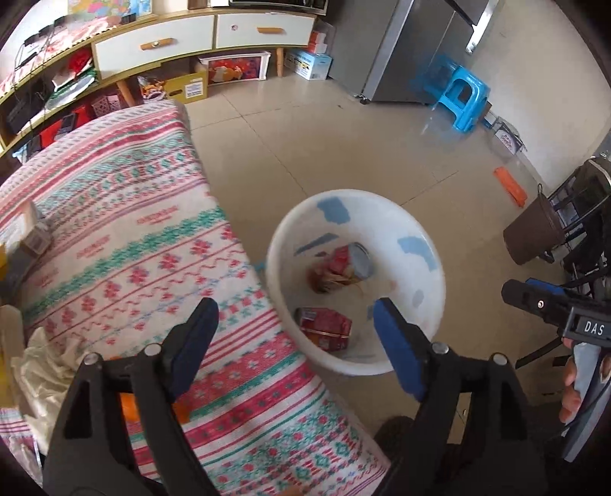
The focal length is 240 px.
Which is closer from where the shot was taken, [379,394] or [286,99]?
[379,394]

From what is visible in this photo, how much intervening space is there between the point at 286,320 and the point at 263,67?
3.910ft

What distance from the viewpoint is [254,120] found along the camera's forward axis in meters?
0.783

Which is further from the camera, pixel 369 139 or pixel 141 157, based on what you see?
pixel 369 139

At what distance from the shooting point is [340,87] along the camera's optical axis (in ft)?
3.635

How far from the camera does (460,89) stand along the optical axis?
1.217m

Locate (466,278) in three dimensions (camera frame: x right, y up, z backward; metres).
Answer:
(0.576, -0.129, -0.632)

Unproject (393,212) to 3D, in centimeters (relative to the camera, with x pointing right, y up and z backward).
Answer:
(11.3, 3.2, -25.3)

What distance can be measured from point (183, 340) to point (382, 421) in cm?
54.7

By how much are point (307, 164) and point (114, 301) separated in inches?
26.22

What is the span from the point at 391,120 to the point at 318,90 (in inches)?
15.96

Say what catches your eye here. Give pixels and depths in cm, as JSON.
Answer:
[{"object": "patterned cloth-covered table", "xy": [126, 244], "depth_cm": 16.1}, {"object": "red-labelled can", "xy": [353, 261], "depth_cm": 33.1}, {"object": "white plastic bin", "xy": [427, 305], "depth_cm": 22.2}, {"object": "red carton", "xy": [325, 328], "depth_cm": 31.4}]

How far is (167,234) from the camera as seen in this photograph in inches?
6.99

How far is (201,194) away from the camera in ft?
0.675

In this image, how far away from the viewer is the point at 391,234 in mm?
276

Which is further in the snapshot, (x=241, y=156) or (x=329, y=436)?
(x=241, y=156)

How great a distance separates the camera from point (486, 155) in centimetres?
125.3

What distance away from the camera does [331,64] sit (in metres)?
1.042
